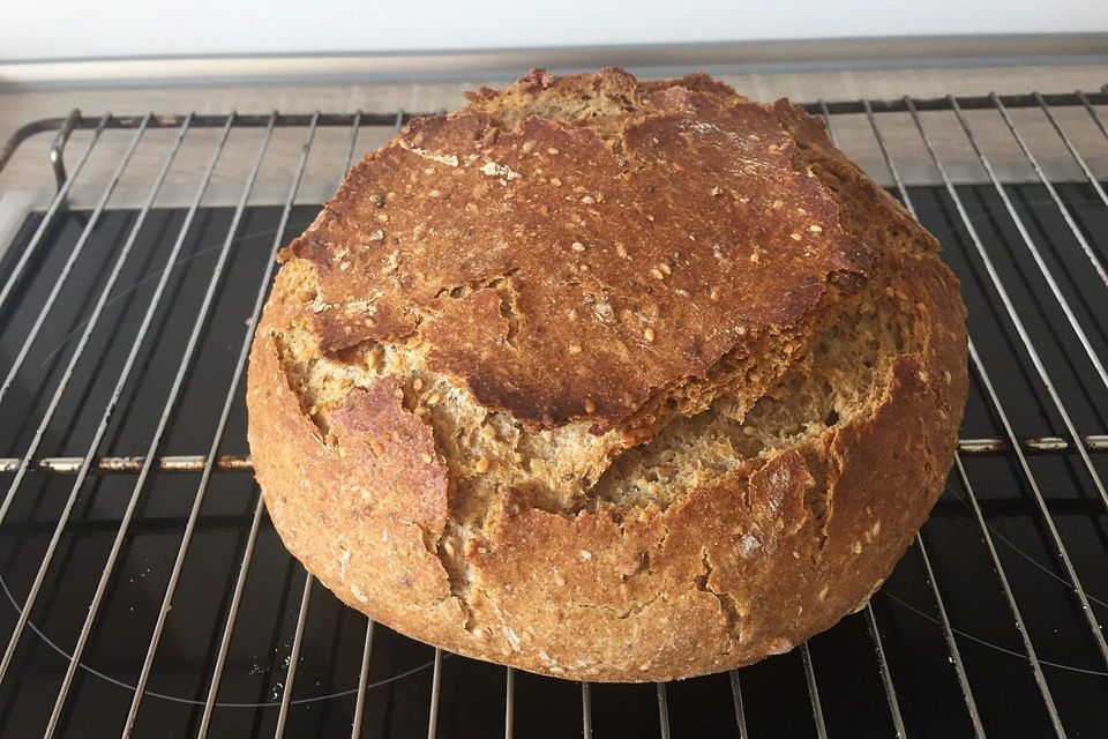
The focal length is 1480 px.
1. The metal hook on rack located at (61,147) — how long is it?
Approx. 35 mm.
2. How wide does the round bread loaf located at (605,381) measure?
Approx. 216 mm.
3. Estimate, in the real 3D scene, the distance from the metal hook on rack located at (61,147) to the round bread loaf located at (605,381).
Approx. 314 mm.
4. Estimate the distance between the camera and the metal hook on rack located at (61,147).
Approx. 630 mm.
